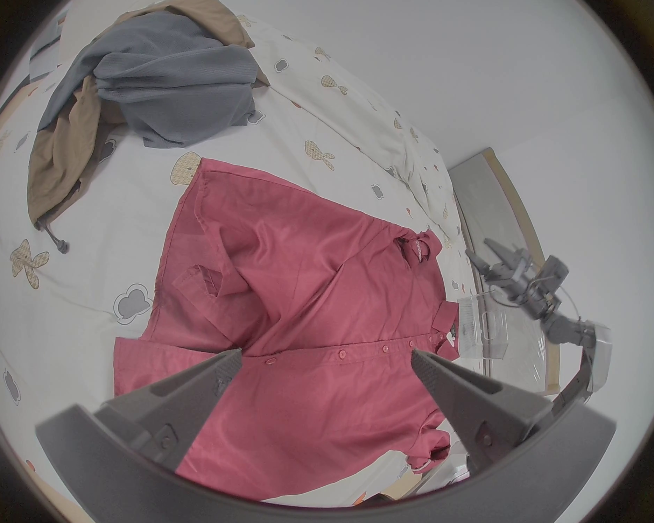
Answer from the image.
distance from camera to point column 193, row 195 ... 7.2 in.
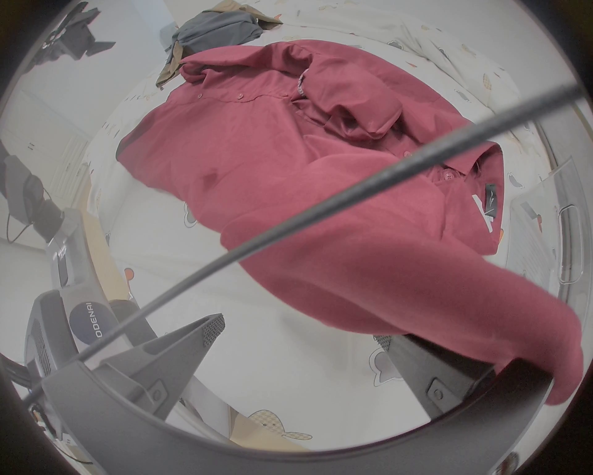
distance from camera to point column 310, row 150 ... 6.1 in.
